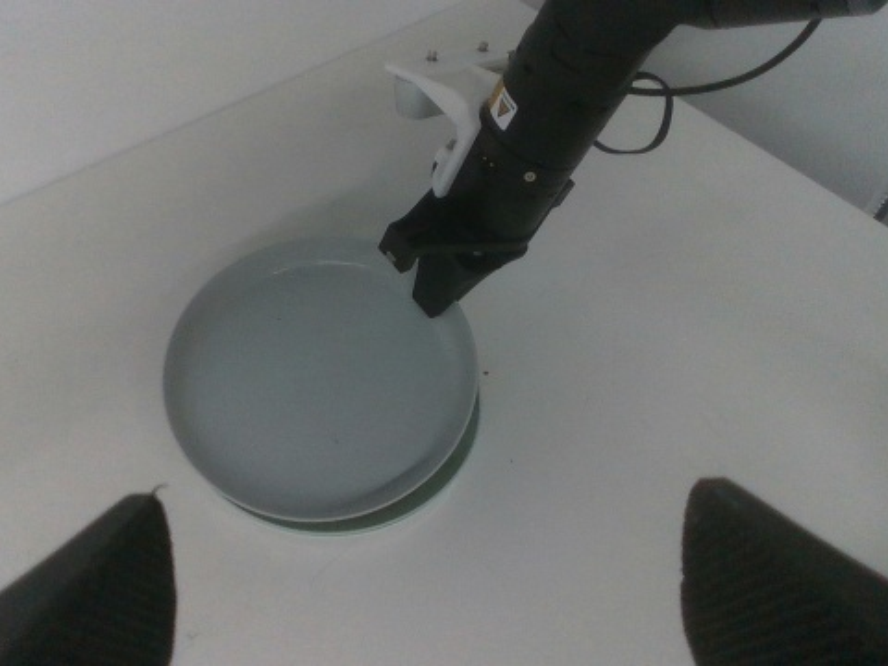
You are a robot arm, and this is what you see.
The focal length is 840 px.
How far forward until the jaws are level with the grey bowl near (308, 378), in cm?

39.8 cm

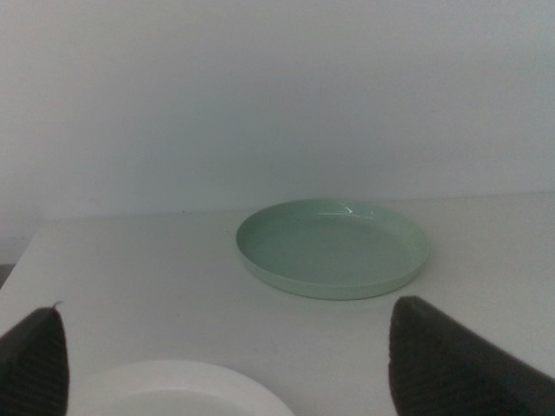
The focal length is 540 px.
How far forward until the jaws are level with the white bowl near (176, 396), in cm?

18.9 cm

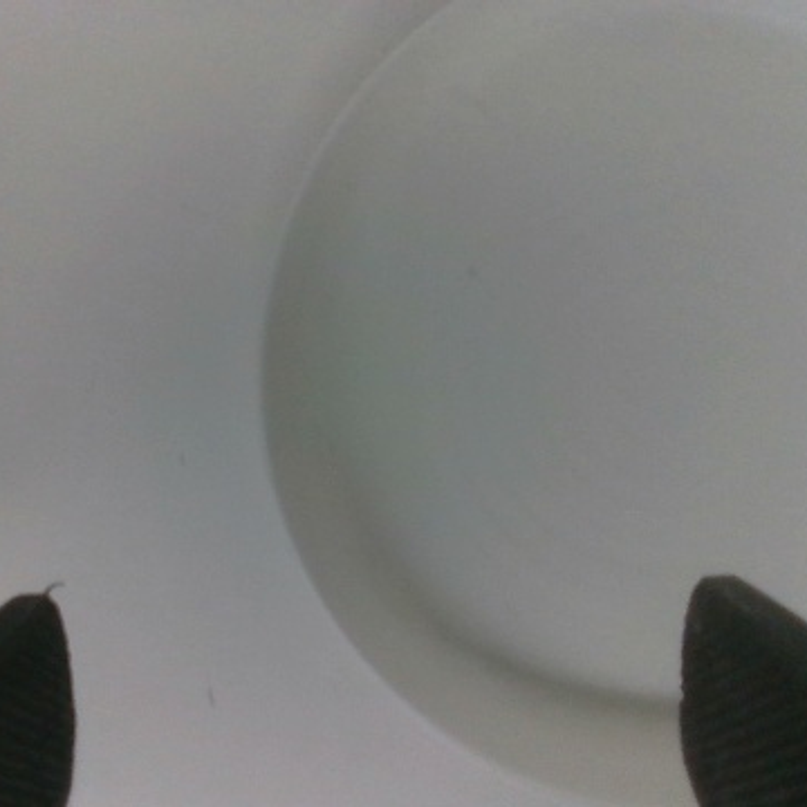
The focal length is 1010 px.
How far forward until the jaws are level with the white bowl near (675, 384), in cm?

11.0 cm

